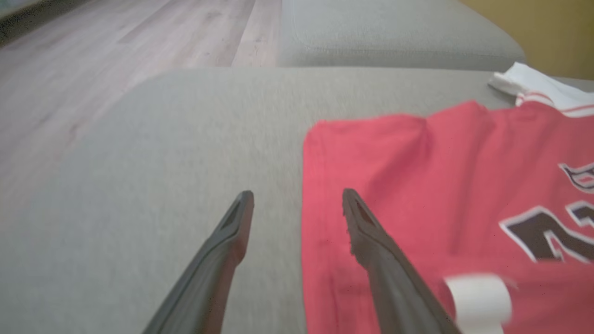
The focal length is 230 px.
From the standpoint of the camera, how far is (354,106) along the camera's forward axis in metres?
0.234

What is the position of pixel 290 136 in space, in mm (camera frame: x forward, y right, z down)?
(204, -6, -36)

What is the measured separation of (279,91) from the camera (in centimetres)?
26.1

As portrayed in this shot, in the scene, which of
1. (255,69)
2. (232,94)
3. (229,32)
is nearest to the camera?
(232,94)

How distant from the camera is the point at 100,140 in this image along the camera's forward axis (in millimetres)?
217

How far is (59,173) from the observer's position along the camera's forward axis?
19.3 centimetres

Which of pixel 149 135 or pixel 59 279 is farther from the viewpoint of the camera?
pixel 149 135

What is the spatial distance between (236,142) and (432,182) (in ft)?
0.525

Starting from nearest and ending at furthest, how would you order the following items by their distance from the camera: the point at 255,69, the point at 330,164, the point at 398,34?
the point at 330,164
the point at 255,69
the point at 398,34

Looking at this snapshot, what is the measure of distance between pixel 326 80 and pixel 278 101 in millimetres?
74

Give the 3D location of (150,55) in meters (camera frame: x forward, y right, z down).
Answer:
(1.117, -0.741, -0.616)

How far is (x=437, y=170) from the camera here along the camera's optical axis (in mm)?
165

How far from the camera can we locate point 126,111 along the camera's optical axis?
248 millimetres

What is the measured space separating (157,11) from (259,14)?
0.727 metres

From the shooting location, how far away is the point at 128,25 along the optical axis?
136.7 cm

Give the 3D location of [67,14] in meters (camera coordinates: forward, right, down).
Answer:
(1.493, -1.651, -1.167)

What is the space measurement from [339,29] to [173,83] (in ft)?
1.150

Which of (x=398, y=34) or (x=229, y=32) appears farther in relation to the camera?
(x=229, y=32)

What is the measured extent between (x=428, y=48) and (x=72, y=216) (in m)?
0.602

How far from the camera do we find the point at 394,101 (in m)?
0.239

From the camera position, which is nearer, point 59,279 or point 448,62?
point 59,279

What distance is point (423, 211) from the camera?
5.79 inches

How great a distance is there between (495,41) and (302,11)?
0.434 meters
